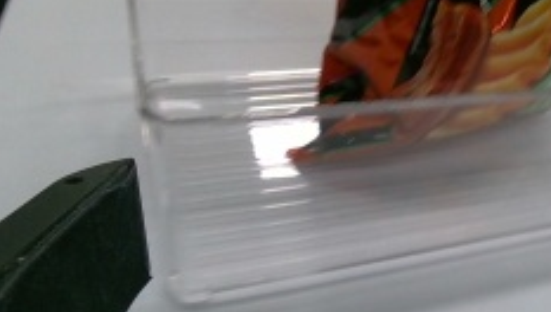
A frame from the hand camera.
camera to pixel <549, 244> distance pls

22.3 cm.

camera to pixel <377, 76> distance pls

21.7 cm.

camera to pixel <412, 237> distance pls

22.5 cm.

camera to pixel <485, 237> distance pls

22.6 cm.

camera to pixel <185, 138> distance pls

27.7 cm.

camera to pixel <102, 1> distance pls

40.0 cm.

